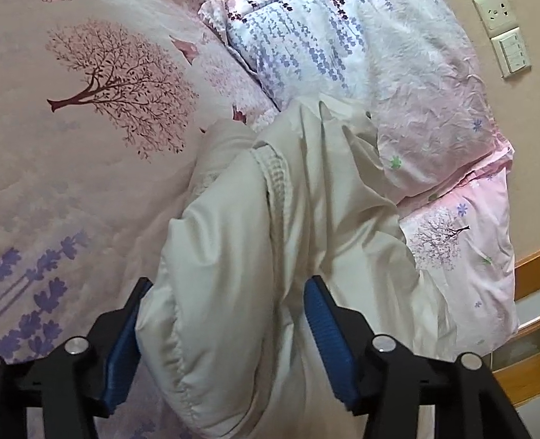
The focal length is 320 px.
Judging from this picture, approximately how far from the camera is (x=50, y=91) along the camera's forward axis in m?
0.130

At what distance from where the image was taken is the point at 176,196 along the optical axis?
0.637 feet

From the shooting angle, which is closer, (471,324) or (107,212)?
(107,212)

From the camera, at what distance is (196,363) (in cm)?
9.2

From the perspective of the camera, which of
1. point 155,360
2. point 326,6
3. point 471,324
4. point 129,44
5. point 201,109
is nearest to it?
point 155,360

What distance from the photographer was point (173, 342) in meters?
0.090

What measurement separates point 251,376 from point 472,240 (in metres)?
0.609

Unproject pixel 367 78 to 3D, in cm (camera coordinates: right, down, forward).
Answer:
(14.6, -19.9, 40.9)

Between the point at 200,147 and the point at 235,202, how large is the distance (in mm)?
133

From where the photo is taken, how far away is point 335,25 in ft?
1.269

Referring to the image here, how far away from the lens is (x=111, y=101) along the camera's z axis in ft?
0.559

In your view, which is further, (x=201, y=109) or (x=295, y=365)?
(x=201, y=109)

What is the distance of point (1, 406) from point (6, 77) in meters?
0.152

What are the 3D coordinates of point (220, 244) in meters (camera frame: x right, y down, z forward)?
(-0.016, 0.008, 0.104)

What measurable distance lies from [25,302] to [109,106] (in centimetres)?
12.7

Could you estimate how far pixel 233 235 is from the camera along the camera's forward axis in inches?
4.26

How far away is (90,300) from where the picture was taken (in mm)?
119

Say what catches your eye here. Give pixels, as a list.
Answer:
- switch plate (513, 51)
